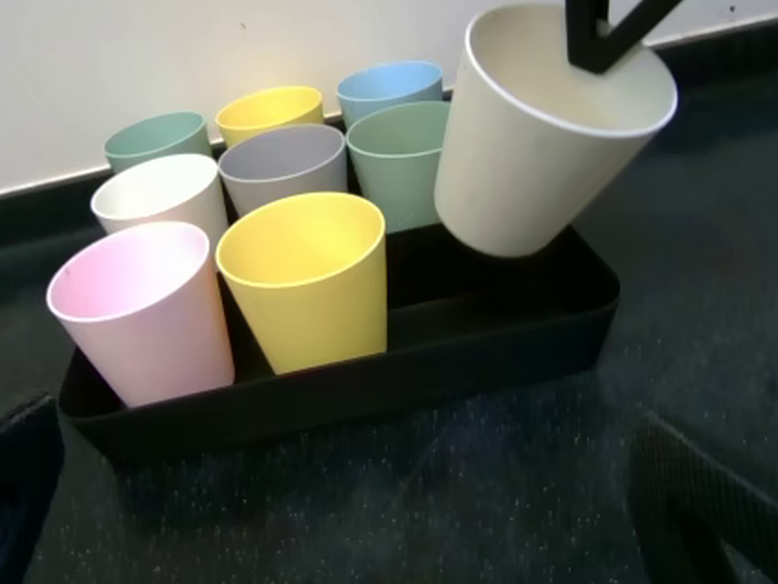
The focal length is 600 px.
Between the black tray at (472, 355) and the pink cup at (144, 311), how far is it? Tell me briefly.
roughly 14 cm
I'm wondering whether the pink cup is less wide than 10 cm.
yes
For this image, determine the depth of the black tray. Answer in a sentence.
It's about 26 cm away.
